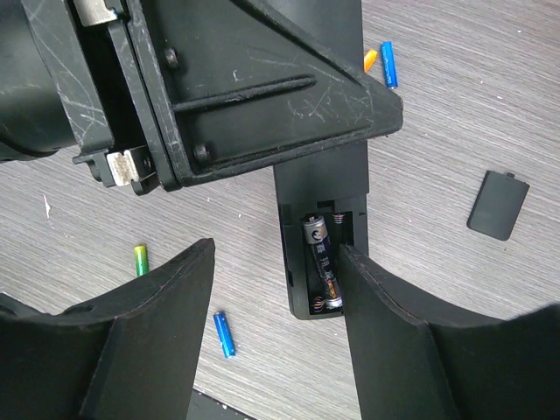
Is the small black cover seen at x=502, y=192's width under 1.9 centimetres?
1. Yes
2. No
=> 2
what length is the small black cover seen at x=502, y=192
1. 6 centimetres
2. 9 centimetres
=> 1
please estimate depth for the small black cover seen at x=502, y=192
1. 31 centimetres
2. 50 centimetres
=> 1
